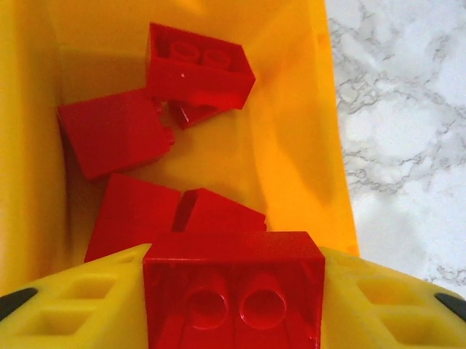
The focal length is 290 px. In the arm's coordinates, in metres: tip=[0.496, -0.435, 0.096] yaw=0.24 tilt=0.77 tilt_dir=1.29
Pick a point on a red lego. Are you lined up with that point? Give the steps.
Red lego: pixel (233, 287)
Going straight down, the gripper lands at: (234, 261)
Offset right in the image ≈ -0.009 m
Offset up in the image ≈ -0.003 m
Image right, in the arm's axes = (cos(yaw), sin(yaw)) = (cos(0.24), sin(0.24)) = (0.971, 0.238)
Image up, in the arm's axes = (-sin(yaw), cos(yaw)) = (-0.238, 0.971)
Move = offset right × image right + offset up × image up = -0.009 × (0.971, 0.238) + (-0.003) × (-0.238, 0.971) = (-0.008, -0.005) m
New position = tip + move = (0.496, -0.435) + (-0.008, -0.005) = (0.488, -0.440) m
Length of the move = √((-0.008)² + (-0.005)²) = 0.009 m
Lined up (within 0.02 m)? 0.009 < 0.02, so yes
